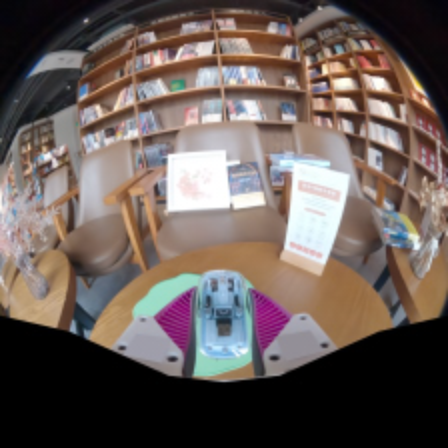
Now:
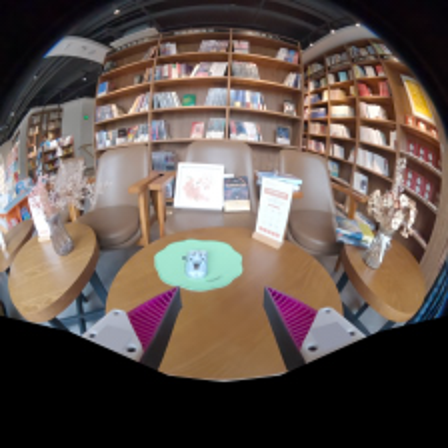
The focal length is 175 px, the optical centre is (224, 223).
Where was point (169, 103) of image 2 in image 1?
[155, 91]
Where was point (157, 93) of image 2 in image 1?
[140, 83]
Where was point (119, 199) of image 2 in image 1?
[106, 208]
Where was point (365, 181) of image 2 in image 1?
[379, 156]
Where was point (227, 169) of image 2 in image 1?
[229, 154]
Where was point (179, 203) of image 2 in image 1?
[173, 205]
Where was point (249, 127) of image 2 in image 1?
[249, 105]
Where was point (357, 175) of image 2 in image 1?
[371, 150]
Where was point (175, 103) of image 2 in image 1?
[162, 90]
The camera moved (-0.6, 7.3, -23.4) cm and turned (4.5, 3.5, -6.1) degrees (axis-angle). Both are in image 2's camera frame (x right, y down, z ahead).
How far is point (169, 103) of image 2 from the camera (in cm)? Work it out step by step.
Match in image 1: (155, 91)
Lens distortion: too large to triangulate
Estimated depth ≈ 153.6 cm
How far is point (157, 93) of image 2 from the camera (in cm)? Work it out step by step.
Match in image 1: (140, 83)
Lens distortion: too large to triangulate
Estimated depth ≈ 145.5 cm
